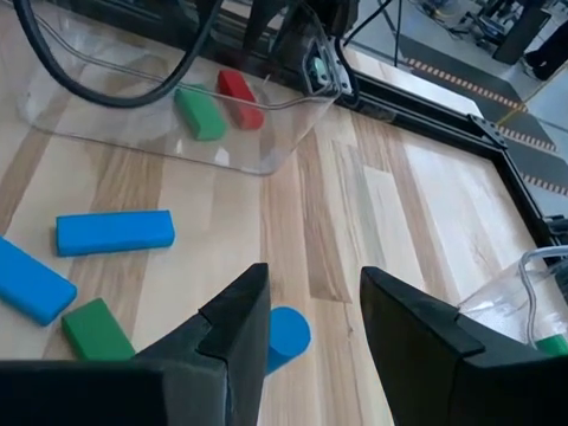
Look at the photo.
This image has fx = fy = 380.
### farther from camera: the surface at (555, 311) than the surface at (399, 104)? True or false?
False

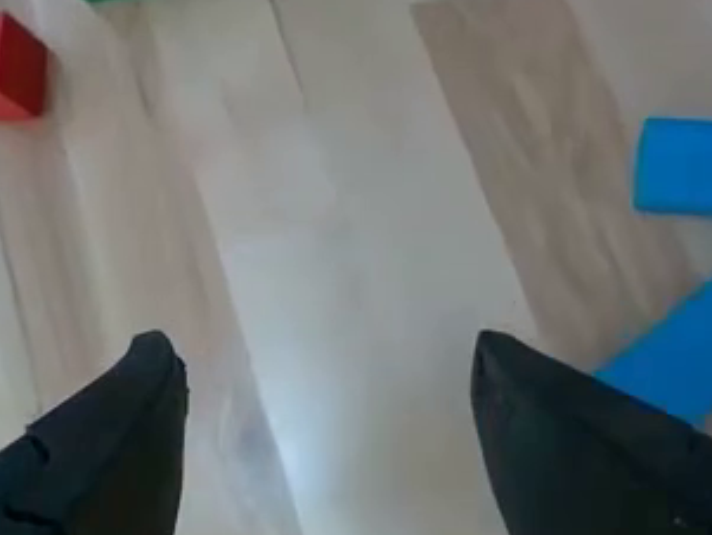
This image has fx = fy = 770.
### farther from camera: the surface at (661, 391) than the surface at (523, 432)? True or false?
True

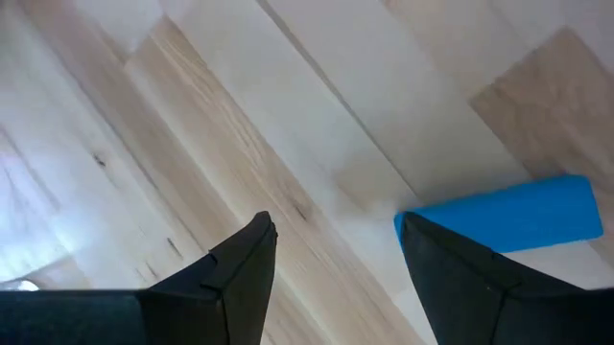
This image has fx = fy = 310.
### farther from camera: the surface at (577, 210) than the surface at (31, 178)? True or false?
False

